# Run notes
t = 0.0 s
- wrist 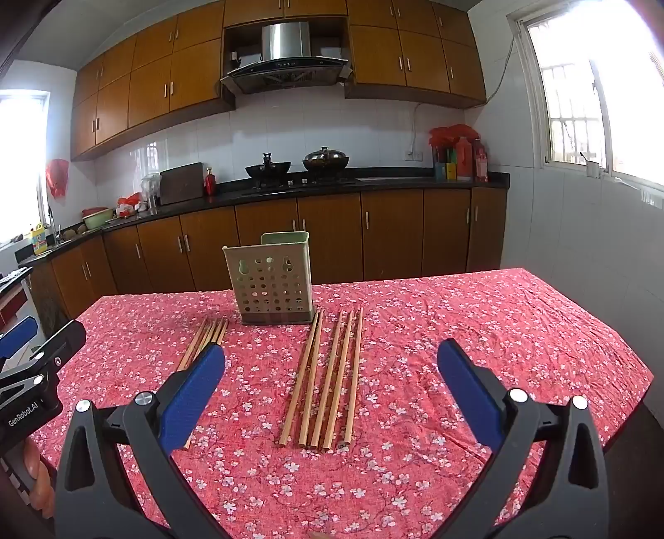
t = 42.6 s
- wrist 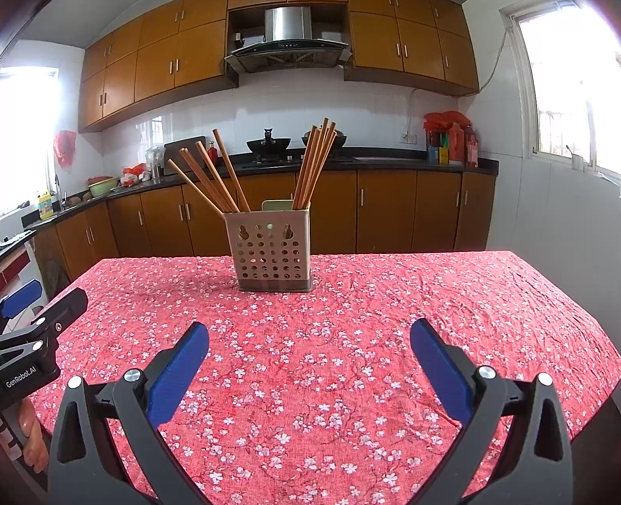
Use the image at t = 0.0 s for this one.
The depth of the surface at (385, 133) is 180 cm.
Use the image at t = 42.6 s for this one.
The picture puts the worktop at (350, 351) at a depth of 27 cm.
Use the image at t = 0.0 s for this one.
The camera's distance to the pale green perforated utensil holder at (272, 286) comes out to 38 cm.
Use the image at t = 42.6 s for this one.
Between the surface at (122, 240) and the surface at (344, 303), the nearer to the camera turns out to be the surface at (344, 303).
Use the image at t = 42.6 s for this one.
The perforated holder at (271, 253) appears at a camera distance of 37 cm.
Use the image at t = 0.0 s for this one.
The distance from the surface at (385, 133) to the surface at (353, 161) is 36 cm.
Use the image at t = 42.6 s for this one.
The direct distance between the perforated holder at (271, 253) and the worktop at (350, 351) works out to 19 cm.
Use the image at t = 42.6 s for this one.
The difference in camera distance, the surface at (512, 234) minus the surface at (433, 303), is 94 cm.
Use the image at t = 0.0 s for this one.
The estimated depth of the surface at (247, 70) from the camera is 117 cm.
